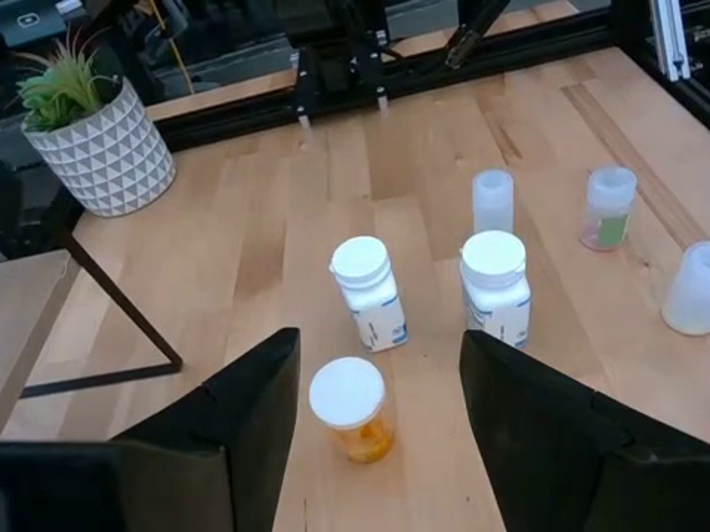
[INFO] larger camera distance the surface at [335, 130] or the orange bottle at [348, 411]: surface at [335, 130]
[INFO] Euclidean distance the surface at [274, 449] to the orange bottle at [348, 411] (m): 0.204
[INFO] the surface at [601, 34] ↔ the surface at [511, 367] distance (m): 0.682
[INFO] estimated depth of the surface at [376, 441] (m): 0.300
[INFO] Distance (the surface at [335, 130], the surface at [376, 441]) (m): 0.439
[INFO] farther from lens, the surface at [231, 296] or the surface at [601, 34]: surface at [601, 34]
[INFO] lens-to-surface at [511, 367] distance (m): 0.084
